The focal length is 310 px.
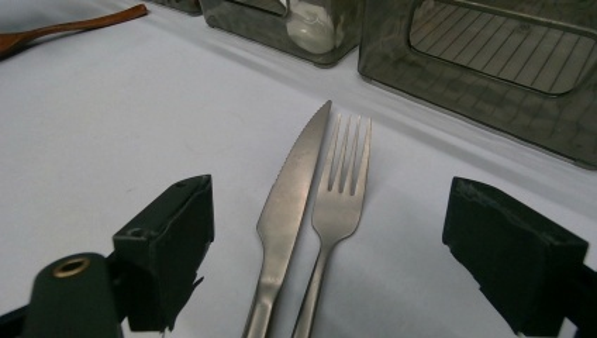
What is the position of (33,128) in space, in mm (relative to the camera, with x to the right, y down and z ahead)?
(-191, -29, 218)

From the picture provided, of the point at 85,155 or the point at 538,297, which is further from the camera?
the point at 85,155

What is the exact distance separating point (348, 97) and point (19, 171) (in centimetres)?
21.7

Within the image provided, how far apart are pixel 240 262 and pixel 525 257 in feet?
0.355

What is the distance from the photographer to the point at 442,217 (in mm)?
146

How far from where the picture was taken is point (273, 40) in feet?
0.802

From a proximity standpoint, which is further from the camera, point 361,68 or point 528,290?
point 361,68

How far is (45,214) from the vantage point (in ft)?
0.549

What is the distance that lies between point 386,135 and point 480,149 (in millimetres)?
51

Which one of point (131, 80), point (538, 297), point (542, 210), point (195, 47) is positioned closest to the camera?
point (538, 297)

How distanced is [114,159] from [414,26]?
7.69 inches

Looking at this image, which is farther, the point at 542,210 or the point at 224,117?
the point at 224,117

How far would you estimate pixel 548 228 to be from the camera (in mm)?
65

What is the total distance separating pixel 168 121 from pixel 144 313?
0.169 meters

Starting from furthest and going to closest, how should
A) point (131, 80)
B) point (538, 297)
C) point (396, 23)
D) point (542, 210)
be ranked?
1. point (131, 80)
2. point (396, 23)
3. point (542, 210)
4. point (538, 297)

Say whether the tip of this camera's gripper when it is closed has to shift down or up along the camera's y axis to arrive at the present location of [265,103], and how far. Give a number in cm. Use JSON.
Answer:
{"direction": "up", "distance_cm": 5.2}

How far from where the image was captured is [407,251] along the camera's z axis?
5.36 inches

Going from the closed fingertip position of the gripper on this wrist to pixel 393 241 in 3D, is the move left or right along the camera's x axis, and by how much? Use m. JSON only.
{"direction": "right", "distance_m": 0.035}

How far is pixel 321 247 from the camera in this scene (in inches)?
5.49

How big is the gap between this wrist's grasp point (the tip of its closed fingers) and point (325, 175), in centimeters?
5.3

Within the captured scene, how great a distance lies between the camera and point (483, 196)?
0.263ft

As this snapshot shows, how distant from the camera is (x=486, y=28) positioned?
0.243 m

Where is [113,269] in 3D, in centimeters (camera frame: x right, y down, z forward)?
(-3.7, 2.0, 6.0)

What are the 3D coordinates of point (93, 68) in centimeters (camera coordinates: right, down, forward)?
(-17.8, -8.8, 26.5)

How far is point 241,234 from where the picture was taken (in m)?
0.148

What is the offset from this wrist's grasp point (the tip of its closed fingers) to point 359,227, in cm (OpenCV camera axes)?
(2.1, 2.1, 3.3)

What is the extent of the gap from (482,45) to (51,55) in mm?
377
